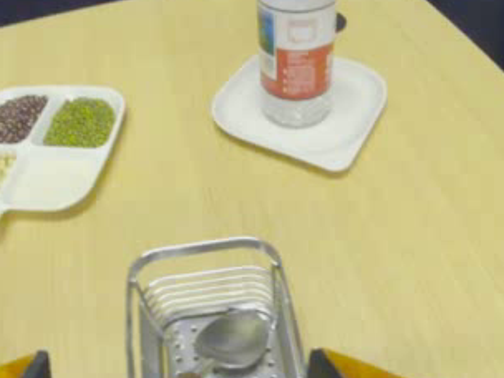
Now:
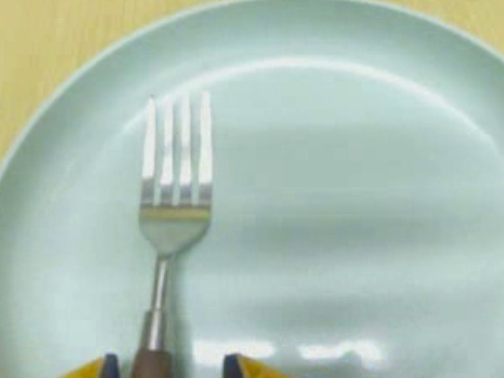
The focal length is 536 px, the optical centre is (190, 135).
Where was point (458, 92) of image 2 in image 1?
out of view
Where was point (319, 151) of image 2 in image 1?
out of view
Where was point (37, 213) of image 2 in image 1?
out of view
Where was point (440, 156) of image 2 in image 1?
out of view
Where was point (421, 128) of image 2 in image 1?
out of view
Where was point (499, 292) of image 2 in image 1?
out of view
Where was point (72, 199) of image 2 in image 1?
out of view
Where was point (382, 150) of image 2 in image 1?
out of view
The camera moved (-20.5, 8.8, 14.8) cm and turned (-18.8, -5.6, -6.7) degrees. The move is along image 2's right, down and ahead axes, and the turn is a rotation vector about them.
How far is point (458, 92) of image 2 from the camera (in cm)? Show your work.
Same point in image 1: out of view, so can't triangulate
Depth ~ 17.6 cm
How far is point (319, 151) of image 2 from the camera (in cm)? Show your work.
Same point in image 1: out of view, so can't triangulate
Depth ~ 18.0 cm
